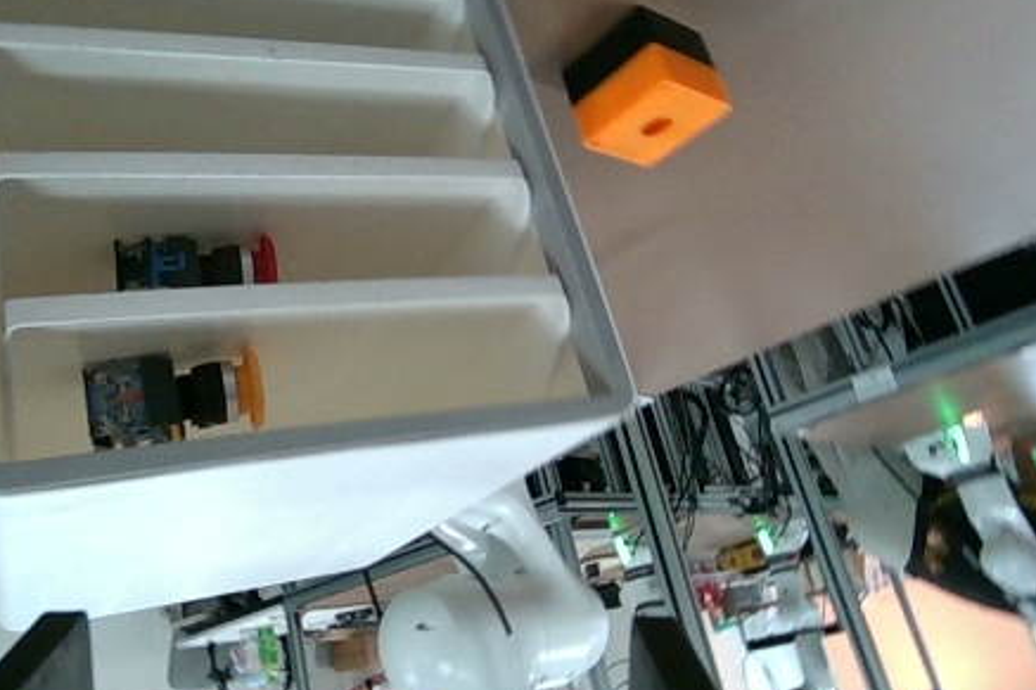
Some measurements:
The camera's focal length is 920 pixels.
> In this image, is the orange box located at (643, 88) narrower than 20 centimetres? Yes or no?
Yes.
